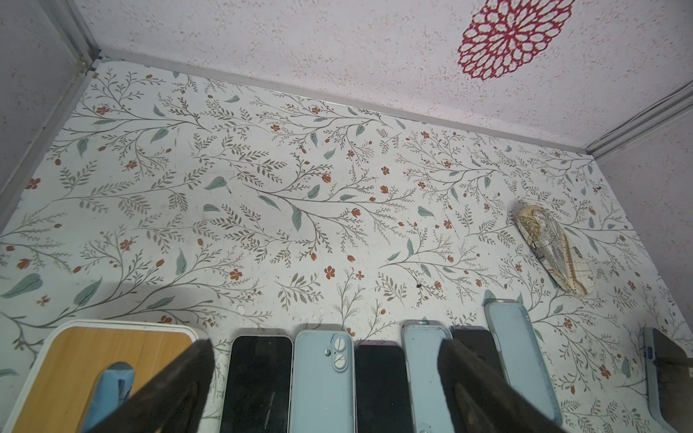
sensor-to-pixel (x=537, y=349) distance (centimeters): 36
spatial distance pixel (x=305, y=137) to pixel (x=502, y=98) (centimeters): 46
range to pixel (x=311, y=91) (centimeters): 48
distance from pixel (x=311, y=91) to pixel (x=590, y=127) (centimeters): 71
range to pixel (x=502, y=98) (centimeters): 54
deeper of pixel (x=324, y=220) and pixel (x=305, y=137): pixel (x=305, y=137)
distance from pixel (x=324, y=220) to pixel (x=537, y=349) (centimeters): 36
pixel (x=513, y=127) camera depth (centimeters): 59
